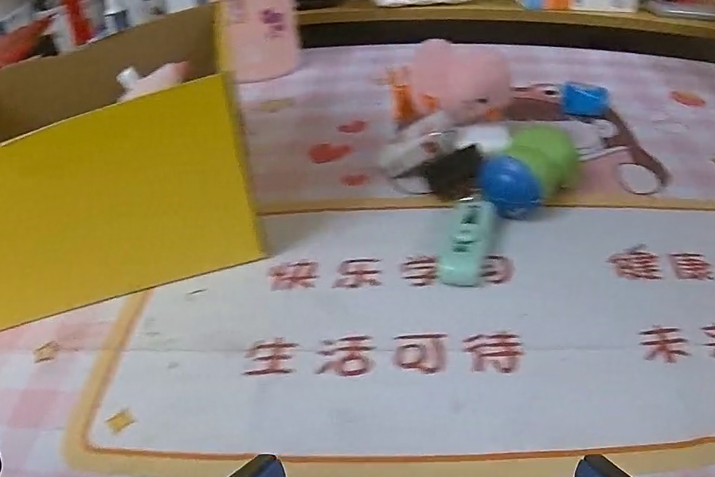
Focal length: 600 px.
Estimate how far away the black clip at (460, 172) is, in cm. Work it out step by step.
True size ≈ 3.7 cm
Endpoints: (427, 184), (482, 165)
Size in pixels = √((482 - 427)² + (184 - 165)²) = 58 px
Distance from the camera = focal length × true size / size in pixels = 600 × 3.7 / 58 = 38.3 cm
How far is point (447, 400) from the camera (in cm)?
26.2
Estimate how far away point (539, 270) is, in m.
0.325
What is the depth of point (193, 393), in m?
0.267
